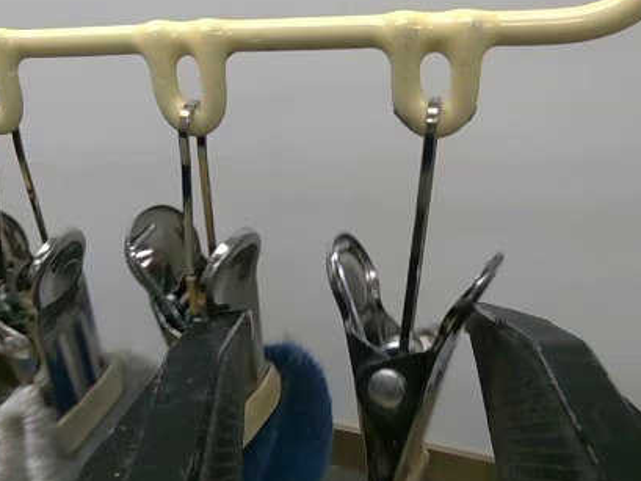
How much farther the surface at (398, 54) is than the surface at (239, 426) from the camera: 5.3 cm.
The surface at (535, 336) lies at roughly 8.2 cm from the camera.
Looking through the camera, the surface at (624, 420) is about 6.9 cm away.
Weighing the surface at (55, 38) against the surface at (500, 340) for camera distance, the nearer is the surface at (500, 340).
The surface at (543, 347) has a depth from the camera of 7.9 cm.
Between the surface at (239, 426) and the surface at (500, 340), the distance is 4.0 cm.
